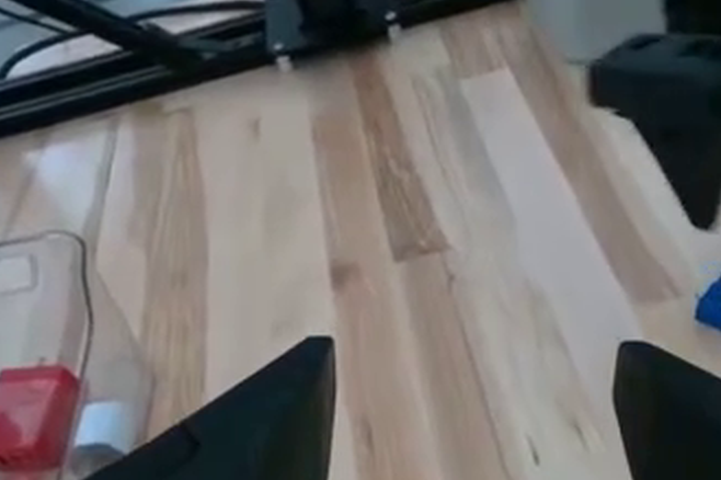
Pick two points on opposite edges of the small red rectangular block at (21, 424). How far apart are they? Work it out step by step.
Actual size ≈ 6.2 cm
Edges: (8, 471), (39, 366)
Size in the image = √((39 − 8)² + (471 − 366)²) = 109 px
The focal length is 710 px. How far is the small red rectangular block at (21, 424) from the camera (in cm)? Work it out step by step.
Depth = focal length × actual size / size in the image = 710 × 6.2 / 109 = 40.4 cm
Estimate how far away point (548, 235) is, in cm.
47.0
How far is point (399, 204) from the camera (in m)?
0.52
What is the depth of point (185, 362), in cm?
45.6
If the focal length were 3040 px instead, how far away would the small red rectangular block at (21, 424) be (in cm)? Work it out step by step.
Depth = focal length × actual size / size in the image = 3040 × 6.2 / 109 = 172.9 cm
